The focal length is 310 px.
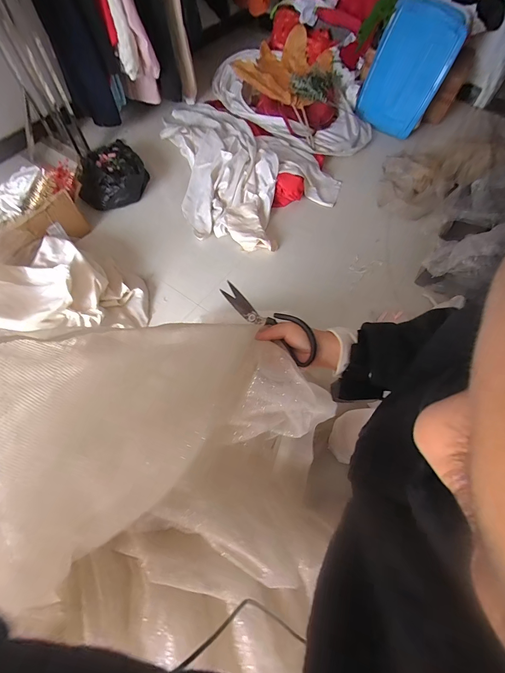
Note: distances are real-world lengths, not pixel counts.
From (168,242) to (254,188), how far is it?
1.825ft

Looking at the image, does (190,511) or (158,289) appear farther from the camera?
(158,289)

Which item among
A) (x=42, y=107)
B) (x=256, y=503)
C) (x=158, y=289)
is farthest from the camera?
(x=42, y=107)

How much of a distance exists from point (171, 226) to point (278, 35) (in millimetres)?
1418

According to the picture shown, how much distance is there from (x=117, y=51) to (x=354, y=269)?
1609 mm

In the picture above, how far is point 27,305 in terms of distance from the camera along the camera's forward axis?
1.287 meters

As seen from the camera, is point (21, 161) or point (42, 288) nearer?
point (42, 288)

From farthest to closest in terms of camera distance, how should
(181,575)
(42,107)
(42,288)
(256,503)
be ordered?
(42,107)
(42,288)
(256,503)
(181,575)

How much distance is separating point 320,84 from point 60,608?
2.477 meters

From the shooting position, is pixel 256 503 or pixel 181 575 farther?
pixel 256 503

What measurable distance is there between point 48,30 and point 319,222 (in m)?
1.589

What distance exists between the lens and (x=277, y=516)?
593 mm

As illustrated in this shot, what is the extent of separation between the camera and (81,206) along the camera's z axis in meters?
1.808

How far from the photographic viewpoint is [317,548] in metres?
0.580

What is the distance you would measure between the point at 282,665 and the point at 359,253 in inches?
65.11

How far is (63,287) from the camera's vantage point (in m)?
1.351

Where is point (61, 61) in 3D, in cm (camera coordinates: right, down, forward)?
(-95.2, -137.7, 160.5)

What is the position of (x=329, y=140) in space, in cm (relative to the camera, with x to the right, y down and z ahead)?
(47.4, -120.1, 191.5)

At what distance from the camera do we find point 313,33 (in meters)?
1.836

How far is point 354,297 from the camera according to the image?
5.428 feet

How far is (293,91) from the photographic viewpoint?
1.881 metres

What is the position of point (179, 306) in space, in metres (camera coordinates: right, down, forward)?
(-0.359, -0.150, 1.547)

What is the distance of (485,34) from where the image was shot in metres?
1.752
